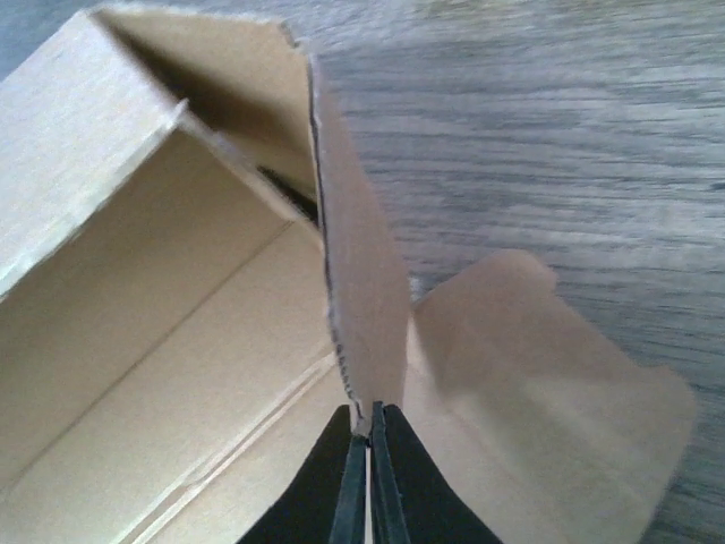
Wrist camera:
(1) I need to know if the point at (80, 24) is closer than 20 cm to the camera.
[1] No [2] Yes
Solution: [2]
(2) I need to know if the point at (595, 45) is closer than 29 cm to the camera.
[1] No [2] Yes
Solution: [2]
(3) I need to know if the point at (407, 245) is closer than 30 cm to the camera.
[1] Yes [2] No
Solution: [1]
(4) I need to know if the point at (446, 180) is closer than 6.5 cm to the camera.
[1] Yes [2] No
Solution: [2]
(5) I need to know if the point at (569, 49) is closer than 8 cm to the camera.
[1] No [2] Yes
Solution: [1]
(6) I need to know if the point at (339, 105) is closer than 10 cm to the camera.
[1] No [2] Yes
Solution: [1]
